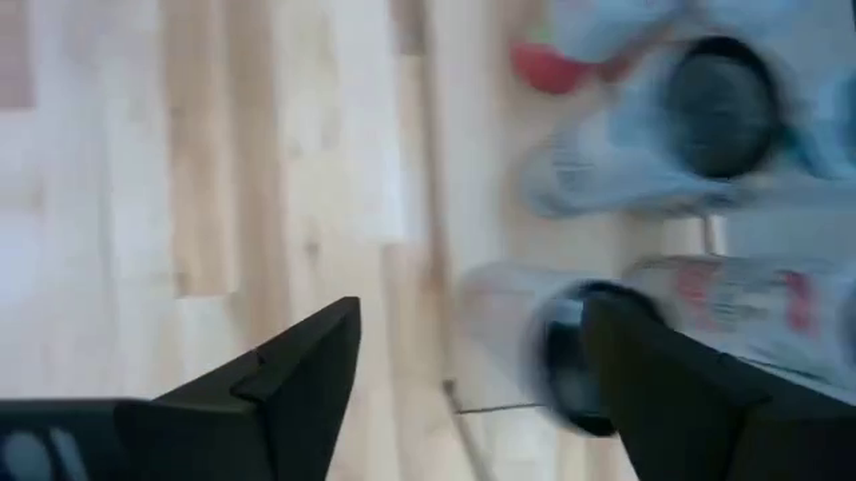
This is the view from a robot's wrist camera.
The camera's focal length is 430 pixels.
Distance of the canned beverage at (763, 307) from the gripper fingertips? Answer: roughly 16.2 centimeters
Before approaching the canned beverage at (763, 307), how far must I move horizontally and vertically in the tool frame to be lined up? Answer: right 13.8 centimeters, down 3.9 centimeters
